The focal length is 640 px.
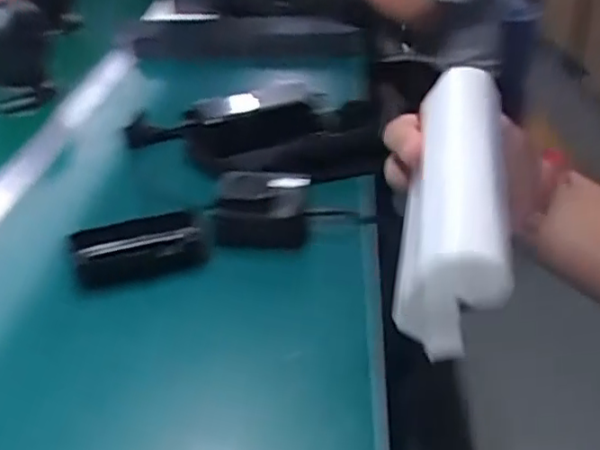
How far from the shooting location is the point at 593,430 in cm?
45.4

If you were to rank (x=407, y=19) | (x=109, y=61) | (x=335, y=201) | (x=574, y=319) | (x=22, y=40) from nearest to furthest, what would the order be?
(x=574, y=319)
(x=335, y=201)
(x=22, y=40)
(x=109, y=61)
(x=407, y=19)

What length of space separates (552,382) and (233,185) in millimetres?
286

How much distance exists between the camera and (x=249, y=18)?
94.7 cm

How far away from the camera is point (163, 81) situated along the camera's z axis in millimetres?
934

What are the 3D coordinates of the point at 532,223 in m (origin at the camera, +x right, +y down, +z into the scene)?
(0.139, -0.001, 0.384)

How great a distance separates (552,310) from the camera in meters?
0.421

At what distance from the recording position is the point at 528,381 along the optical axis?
44.9 centimetres

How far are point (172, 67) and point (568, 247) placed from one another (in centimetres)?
67.4

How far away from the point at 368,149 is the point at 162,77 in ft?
1.374

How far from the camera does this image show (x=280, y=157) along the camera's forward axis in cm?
63.7

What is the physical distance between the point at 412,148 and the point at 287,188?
0.255m

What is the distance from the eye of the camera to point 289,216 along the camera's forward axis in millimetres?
535

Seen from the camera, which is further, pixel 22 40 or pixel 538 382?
pixel 22 40

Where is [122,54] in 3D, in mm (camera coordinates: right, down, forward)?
(-259, -249, 929)

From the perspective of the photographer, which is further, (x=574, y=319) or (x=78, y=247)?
(x=78, y=247)

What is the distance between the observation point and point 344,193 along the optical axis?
609 millimetres

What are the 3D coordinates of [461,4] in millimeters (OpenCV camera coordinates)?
(323, -441, 1284)

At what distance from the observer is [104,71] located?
90.1 cm

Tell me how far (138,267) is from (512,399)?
301 millimetres

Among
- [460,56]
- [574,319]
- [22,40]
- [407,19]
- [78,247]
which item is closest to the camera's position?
[574,319]

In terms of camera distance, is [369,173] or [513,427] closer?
[513,427]

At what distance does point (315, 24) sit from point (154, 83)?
25.2 cm
